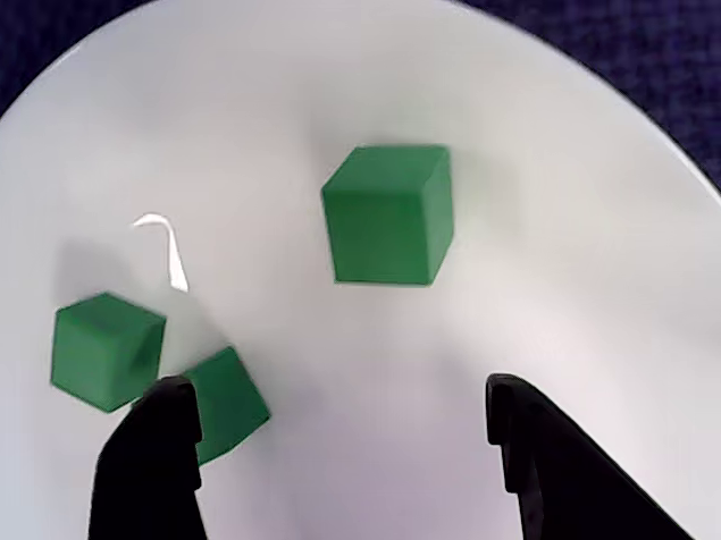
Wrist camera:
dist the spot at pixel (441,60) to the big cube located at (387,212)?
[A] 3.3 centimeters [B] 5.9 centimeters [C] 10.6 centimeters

A

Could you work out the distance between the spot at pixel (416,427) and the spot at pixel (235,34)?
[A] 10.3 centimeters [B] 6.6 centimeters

A

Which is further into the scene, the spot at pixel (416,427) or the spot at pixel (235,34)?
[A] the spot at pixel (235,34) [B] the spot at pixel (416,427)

B

